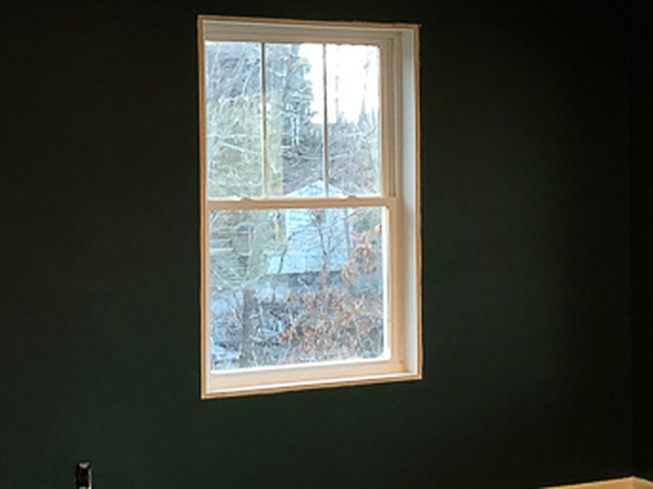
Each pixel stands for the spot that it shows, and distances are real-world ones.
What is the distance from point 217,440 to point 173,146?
1136mm

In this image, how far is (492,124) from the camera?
21.1ft

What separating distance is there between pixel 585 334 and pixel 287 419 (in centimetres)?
148

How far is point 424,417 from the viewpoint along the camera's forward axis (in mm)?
6263

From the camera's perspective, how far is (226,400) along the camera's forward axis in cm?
586

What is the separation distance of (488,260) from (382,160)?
628 mm

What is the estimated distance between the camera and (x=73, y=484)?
18.2 feet

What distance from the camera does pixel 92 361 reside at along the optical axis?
5608mm

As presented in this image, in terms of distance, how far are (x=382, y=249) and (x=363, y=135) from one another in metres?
0.48

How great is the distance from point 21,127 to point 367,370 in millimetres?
1731

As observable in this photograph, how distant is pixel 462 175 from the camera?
6.36 meters

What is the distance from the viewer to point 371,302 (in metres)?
6.30

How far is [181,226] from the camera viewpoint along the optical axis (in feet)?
19.0

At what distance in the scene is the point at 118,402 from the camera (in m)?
5.66

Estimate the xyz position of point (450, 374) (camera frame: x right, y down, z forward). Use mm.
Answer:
(521, 545, 6330)

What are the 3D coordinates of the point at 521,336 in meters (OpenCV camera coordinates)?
(0.84, 0.40, 6.49)

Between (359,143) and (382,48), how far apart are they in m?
0.40

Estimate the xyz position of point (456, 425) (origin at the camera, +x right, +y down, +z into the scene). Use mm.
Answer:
(547, 762, 6339)
